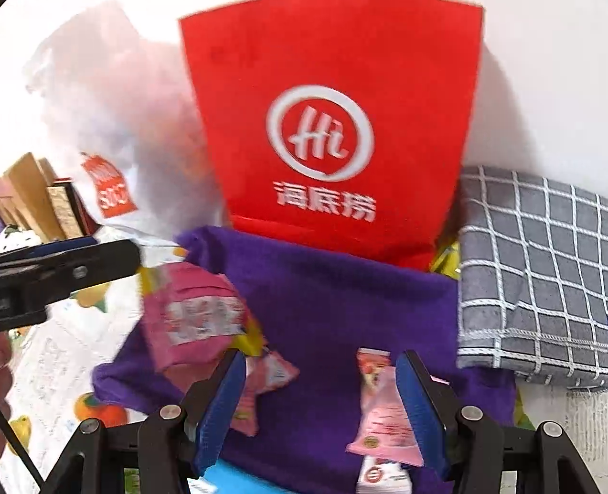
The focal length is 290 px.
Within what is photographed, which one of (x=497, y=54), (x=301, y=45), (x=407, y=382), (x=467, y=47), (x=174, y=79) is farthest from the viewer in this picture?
(x=174, y=79)

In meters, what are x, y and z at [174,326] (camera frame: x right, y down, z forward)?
(-0.082, 0.047, 0.166)

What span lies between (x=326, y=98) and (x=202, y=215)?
8.39 inches

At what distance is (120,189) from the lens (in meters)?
0.30

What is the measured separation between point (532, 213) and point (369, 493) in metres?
0.32

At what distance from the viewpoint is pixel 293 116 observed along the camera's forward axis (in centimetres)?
21.5

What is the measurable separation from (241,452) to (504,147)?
0.40 m

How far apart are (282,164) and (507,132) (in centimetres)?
25.1

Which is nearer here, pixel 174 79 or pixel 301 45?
pixel 301 45

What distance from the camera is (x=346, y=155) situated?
0.22 meters

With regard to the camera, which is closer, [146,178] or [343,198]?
[343,198]

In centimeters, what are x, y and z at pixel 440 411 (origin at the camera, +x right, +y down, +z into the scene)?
(3.9, 4.6, 6.8)

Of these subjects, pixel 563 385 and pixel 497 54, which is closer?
pixel 563 385

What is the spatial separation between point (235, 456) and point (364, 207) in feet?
0.74

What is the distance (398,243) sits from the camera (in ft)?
0.88

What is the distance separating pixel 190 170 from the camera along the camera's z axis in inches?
12.10

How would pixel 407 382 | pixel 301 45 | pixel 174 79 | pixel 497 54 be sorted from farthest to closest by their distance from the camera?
pixel 174 79 → pixel 497 54 → pixel 301 45 → pixel 407 382

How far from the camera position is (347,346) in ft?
0.83

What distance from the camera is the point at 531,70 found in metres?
0.19

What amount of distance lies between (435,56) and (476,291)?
0.19m

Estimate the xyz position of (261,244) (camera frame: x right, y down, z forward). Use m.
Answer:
(-0.046, -0.003, 0.316)

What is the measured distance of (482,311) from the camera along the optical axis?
205mm

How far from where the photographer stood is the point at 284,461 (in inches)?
7.11
